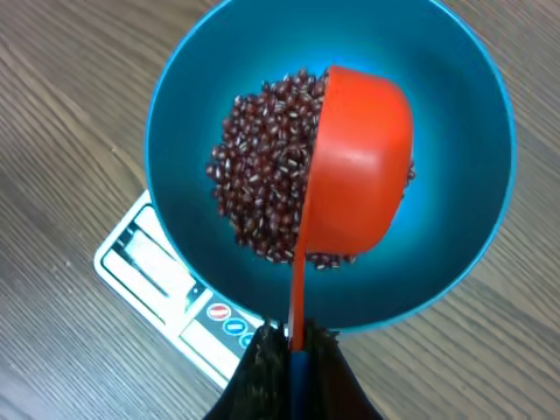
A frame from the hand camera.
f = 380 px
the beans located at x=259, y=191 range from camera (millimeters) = 213
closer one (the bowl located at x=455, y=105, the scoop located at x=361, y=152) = scoop
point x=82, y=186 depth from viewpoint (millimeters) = 283
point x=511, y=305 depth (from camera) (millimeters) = 254
